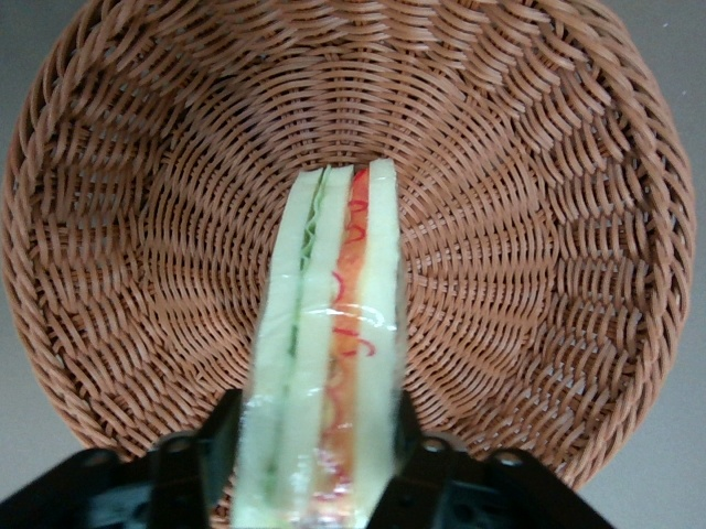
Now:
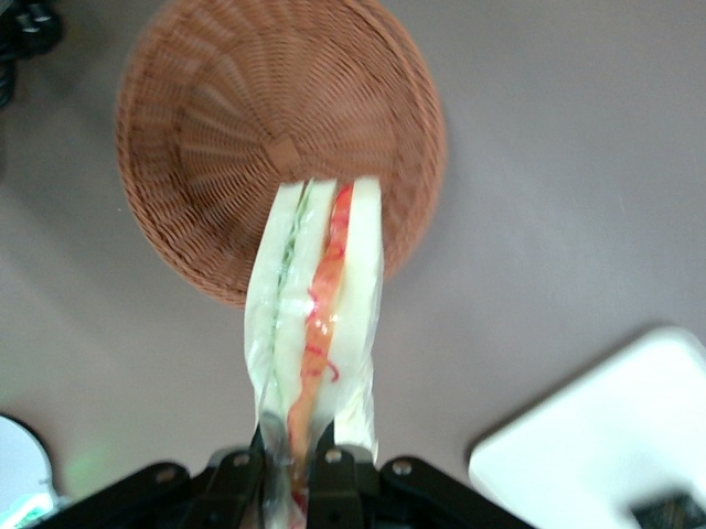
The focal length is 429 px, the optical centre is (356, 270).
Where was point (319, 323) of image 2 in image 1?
moved
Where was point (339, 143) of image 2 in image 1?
[442, 292]
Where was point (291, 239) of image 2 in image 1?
moved
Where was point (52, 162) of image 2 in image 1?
out of view
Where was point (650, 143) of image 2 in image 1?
out of view
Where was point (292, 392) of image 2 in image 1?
moved
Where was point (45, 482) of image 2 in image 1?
out of view
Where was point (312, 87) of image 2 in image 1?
[441, 185]
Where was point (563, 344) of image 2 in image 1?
out of view
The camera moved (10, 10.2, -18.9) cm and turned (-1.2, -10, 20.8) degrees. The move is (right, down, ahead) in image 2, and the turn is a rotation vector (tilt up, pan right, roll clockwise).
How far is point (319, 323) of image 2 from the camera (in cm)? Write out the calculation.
In image 1: it moved, so can't triangulate
Depth ≈ 14.9 cm
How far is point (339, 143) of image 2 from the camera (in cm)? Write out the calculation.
In image 1: (442, 292)
Lens distortion: small
With the camera's turn undone = (442, 292) rotated by (1.2, 10, -20.8) degrees = (523, 236)
Disparity in x = 523 − 339 = 184 px
Pixels from centre = 523 − 356 = 167 px
Depth = (focal length × move right − pixels from centre × move ahead) / disparity = (429 × 10 − 167 × (-18.9)) / 184 = (4290 − (-3156.3)) / 184 = 7446.3 / 184 = 40.5 cm
